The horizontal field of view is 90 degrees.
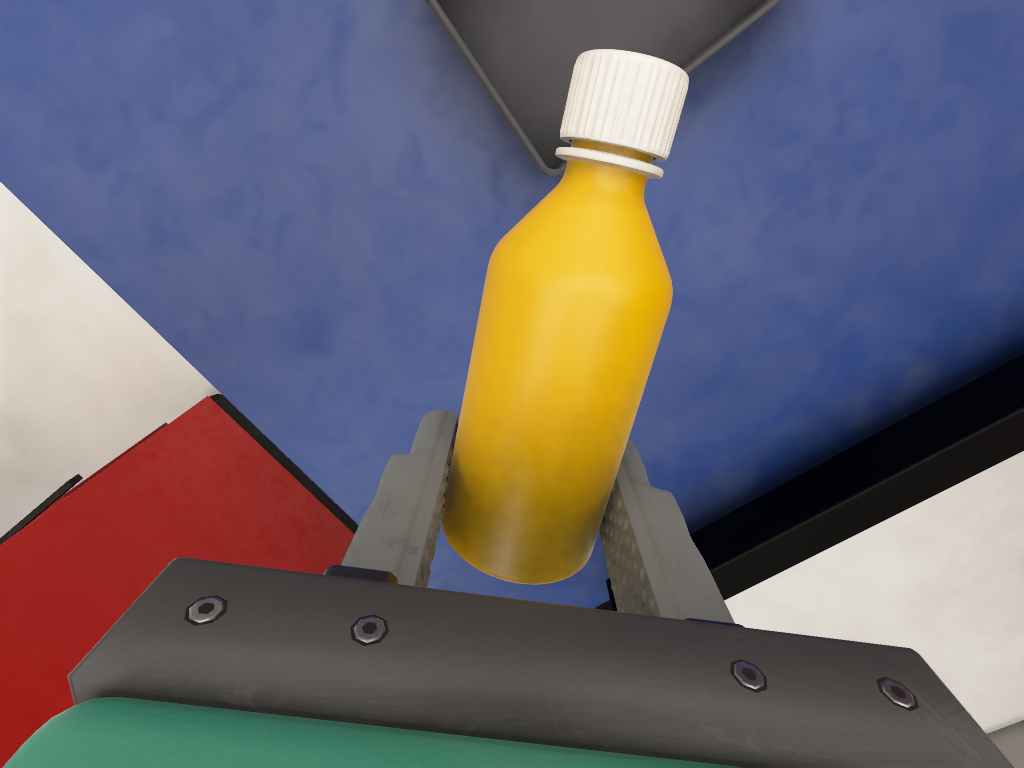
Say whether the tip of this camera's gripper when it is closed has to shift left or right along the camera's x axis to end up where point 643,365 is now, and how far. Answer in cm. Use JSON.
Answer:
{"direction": "right", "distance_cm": 2.5}

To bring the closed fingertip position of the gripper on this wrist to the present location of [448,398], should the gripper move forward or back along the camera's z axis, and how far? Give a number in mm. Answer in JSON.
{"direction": "forward", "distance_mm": 198}

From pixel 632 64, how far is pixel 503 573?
0.374 ft

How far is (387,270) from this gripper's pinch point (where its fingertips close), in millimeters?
206

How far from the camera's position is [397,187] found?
1.011ft

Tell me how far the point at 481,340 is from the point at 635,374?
0.04 m

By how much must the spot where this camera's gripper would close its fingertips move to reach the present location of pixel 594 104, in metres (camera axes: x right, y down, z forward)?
(0.012, -0.076, -0.062)

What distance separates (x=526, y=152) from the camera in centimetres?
30.0

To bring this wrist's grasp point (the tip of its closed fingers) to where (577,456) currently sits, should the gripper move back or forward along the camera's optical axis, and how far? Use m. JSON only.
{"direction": "back", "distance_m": 0.048}

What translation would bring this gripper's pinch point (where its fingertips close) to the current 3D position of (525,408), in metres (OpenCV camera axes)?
(-0.001, -0.016, -0.051)

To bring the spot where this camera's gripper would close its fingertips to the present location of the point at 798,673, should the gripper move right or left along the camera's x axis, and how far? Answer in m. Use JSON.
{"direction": "right", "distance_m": 0.035}

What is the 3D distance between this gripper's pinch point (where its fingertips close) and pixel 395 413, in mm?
221

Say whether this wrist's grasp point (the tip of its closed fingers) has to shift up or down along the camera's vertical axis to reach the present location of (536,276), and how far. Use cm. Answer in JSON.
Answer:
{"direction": "up", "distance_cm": 4.3}

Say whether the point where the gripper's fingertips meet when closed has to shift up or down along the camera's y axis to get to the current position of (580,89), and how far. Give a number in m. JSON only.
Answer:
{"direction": "up", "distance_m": 0.080}

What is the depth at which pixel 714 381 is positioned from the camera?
0.35 meters

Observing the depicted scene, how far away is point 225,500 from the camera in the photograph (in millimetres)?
1061

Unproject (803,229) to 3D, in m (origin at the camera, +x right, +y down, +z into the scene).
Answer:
(0.179, -0.095, 0.315)

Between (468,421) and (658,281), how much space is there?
0.05 m

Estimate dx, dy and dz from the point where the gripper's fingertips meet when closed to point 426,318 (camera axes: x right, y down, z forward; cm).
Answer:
(-6.1, -6.4, 17.6)

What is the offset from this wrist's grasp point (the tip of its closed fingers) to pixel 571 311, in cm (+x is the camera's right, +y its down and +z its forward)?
(0.8, -3.6, -6.0)
